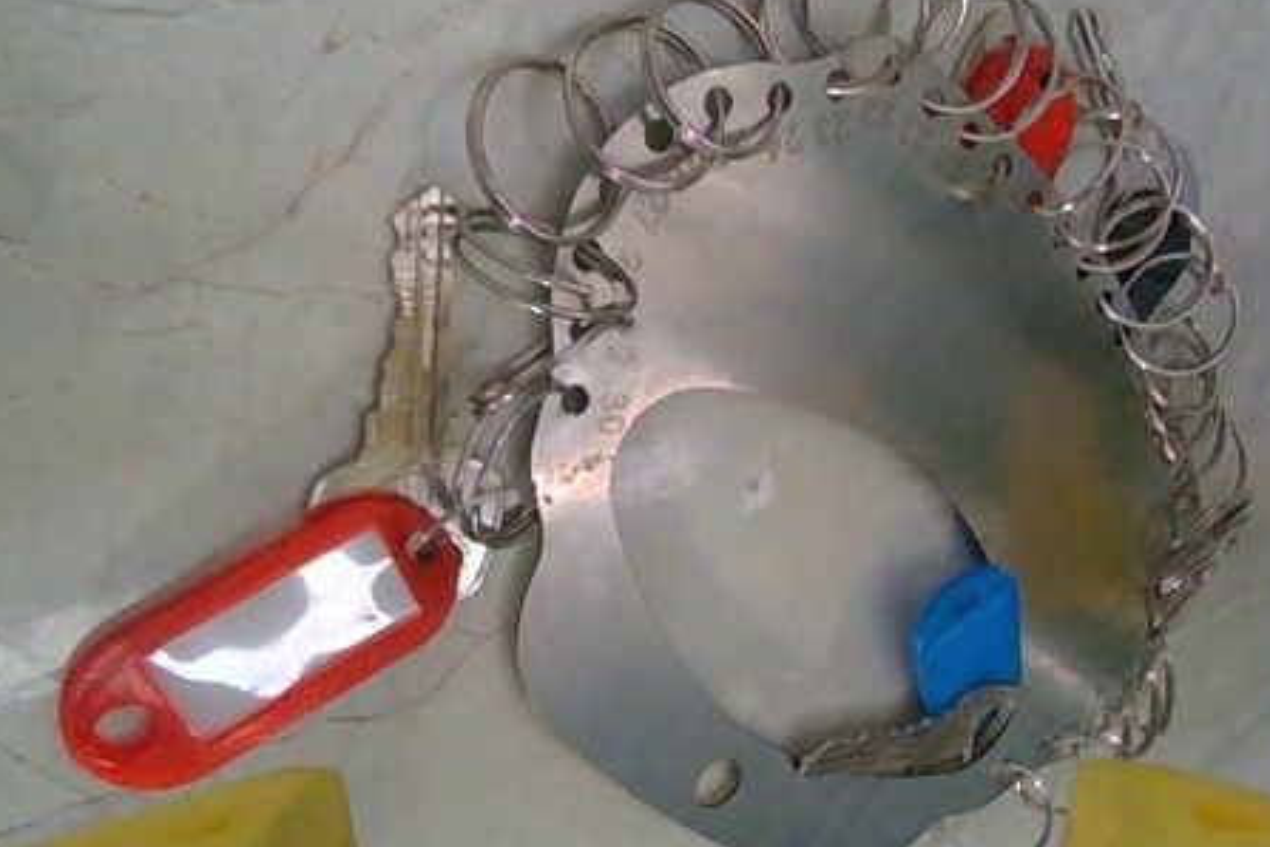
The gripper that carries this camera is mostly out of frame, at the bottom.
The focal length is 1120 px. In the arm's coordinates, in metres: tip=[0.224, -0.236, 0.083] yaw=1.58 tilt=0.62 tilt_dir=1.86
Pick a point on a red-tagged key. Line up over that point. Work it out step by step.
Red-tagged key: at (268, 638)
Going straight down, the gripper lands at: (426, 561)
Offset right in the picture ≈ -0.020 m
Offset up in the picture ≈ -0.005 m
Picture right, in the arm's axes = (cos(yaw), sin(yaw)) = (cos(1.58), sin(1.58)) = (-0.009, 1.000)
Picture up, in the arm's axes = (-sin(yaw), cos(yaw)) = (-1.000, -0.009)
Move = offset right × picture right + offset up × picture up = -0.020 × (-0.009, 1.000) + (-0.005) × (-1.000, -0.009) = (0.005, -0.020) m
New position = tip + move = (0.224, -0.236) + (0.005, -0.020) = (0.229, -0.256) m
Length of the move = √(0.005² + (-0.020)²) = 0.021 m
Lined up before the move (within 0.02 m)? 0.021 ≥ 0.02, so no
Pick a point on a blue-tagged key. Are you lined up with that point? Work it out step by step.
Blue-tagged key: at (970, 629)
Going straight down, the gripper lands at: (426, 561)
Offset right in the picture ≈ 0.098 m
Offset up in the picture ≈ -0.038 m
Picture right, in the arm's axes = (cos(yaw), sin(yaw)) = (cos(1.58), sin(1.58)) = (-0.009, 1.000)
Picture up, in the arm's axes = (-sin(yaw), cos(yaw)) = (-1.000, -0.009)
Move = offset right × picture right + offset up × picture up = 0.098 × (-0.009, 1.000) + (-0.038) × (-1.000, -0.009) = (0.037, 0.098) m
New position = tip + move = (0.224, -0.236) + (0.037, 0.098) = (0.261, -0.138) m
Length of the move = √(0.037² + 0.098²) = 0.105 m
Lined up (within 0.02 m)? 0.105 ≥ 0.02, so no
